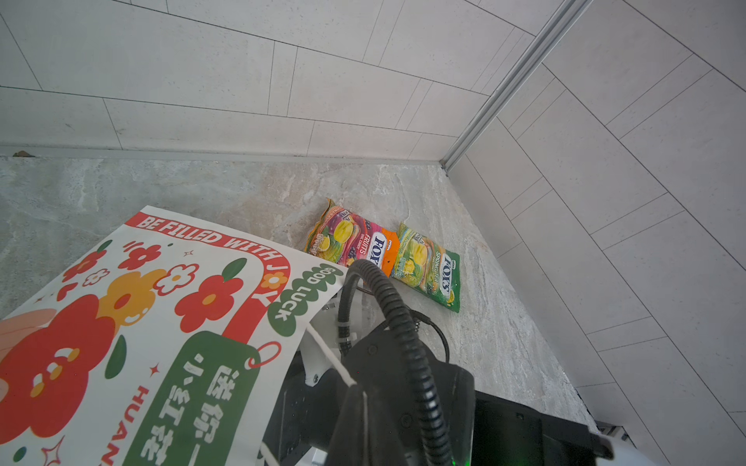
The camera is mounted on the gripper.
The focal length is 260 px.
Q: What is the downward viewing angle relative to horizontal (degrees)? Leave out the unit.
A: 47
